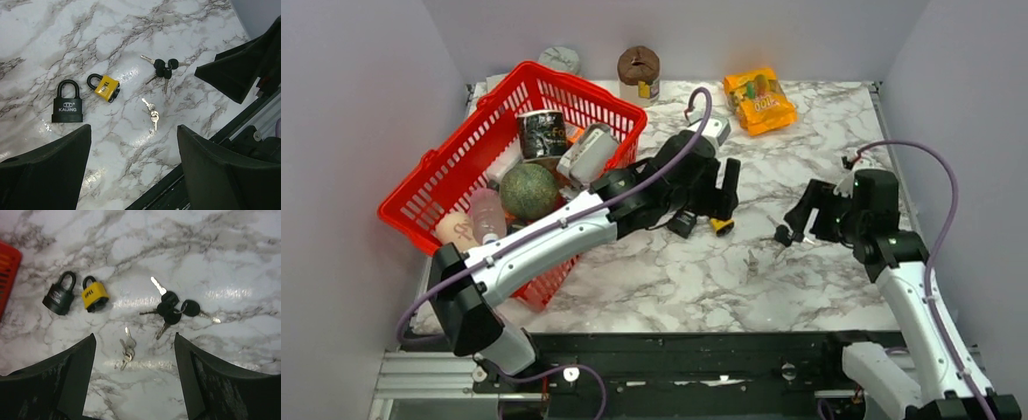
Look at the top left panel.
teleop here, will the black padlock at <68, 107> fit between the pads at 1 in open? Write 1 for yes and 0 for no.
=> 0
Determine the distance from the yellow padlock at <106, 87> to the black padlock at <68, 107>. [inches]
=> Approximately 3.3 in.
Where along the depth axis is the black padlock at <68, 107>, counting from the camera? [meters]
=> Approximately 0.330 m.
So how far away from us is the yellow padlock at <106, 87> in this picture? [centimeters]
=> Approximately 35.4 cm.
